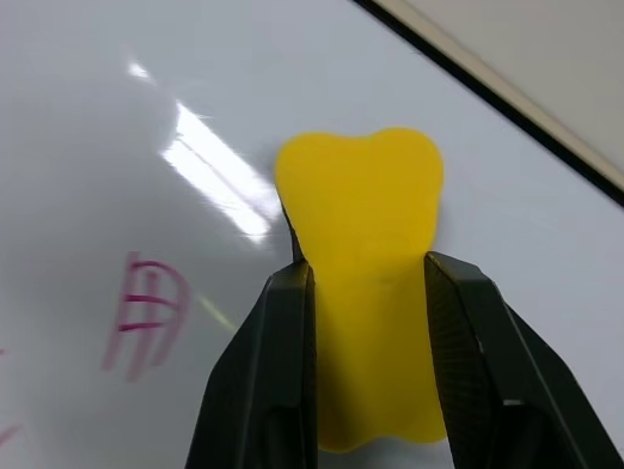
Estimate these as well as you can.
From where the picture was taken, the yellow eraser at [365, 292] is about 9.7 cm away.
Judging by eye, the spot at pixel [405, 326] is 9.8 cm from the camera.
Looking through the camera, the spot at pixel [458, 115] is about 12.8 cm away.
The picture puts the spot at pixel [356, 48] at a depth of 13.1 cm.
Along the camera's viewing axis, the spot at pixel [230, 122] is 12.8 cm out.
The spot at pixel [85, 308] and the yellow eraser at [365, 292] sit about 7.2 cm from each other.
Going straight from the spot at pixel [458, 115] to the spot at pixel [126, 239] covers 9.5 cm.
